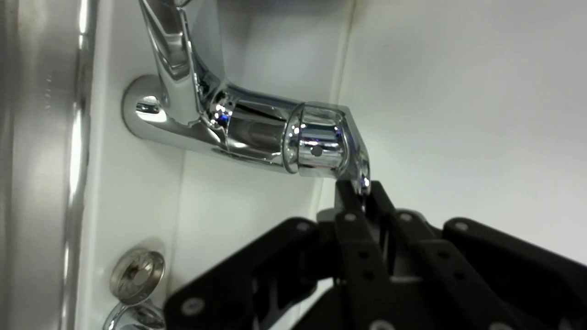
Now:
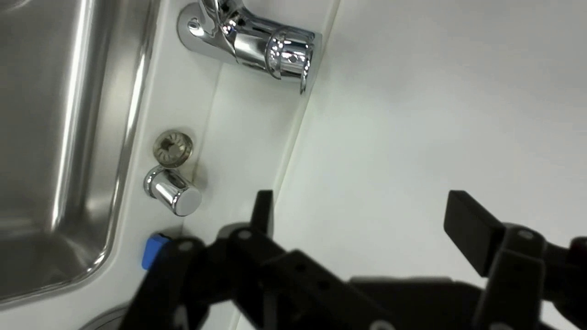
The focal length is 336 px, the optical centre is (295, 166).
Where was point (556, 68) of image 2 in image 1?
out of view
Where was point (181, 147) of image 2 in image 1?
[148, 267]
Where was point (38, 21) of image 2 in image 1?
out of view
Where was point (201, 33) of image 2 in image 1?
[161, 119]
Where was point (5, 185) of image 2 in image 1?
out of view
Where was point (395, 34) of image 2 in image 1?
[428, 91]
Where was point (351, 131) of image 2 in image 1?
hidden
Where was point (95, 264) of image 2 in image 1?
out of view
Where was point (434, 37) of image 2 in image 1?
[483, 92]
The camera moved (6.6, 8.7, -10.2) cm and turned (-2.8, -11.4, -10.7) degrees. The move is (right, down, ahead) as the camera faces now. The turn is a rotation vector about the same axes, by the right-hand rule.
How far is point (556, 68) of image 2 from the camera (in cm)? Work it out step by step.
Match in image 1: out of view, so can't triangulate
Depth by eye ≈ 26.8 cm
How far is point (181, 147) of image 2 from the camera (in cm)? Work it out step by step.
Match in image 1: (148, 267)
Lens distortion: small
With the camera's turn undone = (148, 267) rotated by (2.8, 11.4, 10.7) degrees = (210, 223)
Parallax in y = 223 − 147 = 76 px
Pixels from centre = 223 − 166 = 57 px
Depth = (focal length × move down − pixels from centre × move ahead) ÷ parallax = (336 × 8.7 − 57 × (-10.2)) ÷ 76 = (2923.2 − (-581.4)) ÷ 76 = 3504.6 ÷ 76 = 46.1 cm
